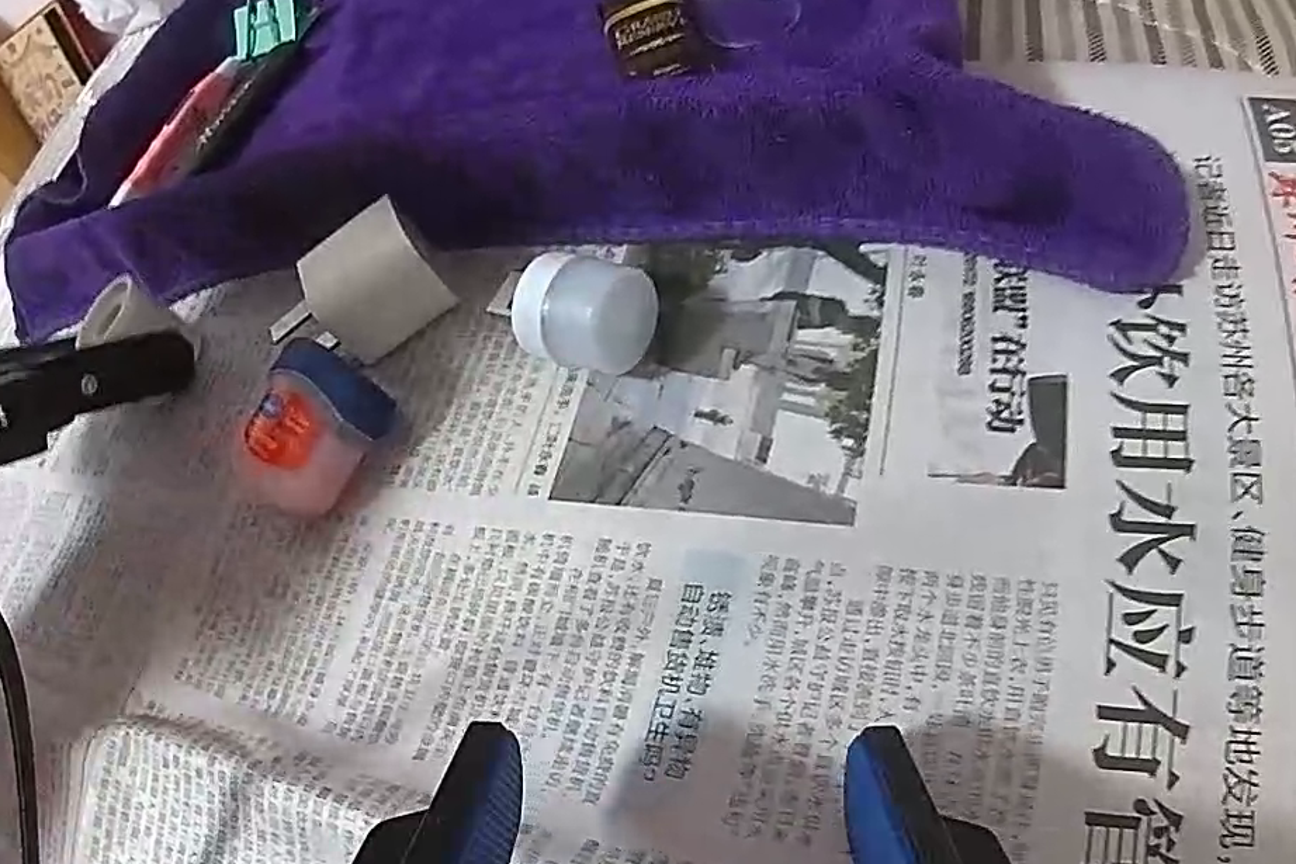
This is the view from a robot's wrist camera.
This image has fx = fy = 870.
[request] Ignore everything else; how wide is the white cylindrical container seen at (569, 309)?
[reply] about 0.029 m
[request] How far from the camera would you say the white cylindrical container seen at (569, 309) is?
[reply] about 0.163 m
